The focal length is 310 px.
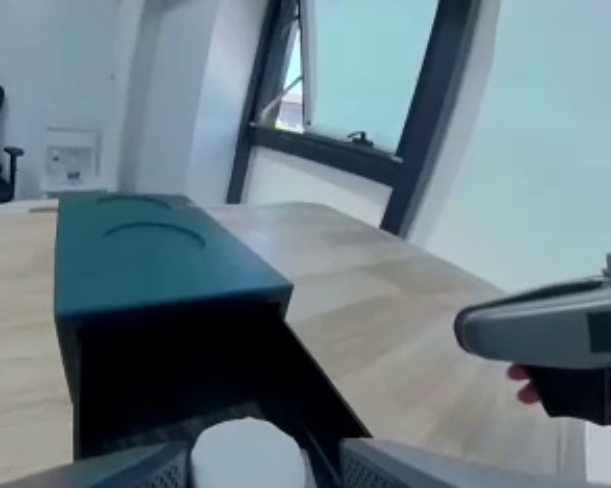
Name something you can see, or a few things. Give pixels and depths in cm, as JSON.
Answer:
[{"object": "cap", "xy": [242, 474], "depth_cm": 8.5}]

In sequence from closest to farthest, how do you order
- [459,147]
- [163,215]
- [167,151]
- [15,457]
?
[15,457], [163,215], [459,147], [167,151]

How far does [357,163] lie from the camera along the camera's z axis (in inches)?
47.02

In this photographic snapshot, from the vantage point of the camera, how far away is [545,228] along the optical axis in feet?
2.799

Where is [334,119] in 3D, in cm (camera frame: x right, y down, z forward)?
(15.7, -65.4, 164.1)

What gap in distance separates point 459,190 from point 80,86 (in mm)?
2317

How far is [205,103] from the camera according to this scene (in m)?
1.394

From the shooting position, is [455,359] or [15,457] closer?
[15,457]

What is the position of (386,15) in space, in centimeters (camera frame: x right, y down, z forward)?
(35.4, -97.7, 121.8)

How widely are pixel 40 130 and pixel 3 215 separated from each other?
1963 millimetres

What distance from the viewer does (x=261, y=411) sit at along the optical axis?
0.189 meters

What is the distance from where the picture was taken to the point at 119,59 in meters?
1.545

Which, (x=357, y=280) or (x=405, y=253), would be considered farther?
(x=405, y=253)

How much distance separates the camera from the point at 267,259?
0.438 m

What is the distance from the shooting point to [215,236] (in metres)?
0.274

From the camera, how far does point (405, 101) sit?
129.1 cm

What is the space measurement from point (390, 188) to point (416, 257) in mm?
546

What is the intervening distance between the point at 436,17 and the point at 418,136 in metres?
0.419
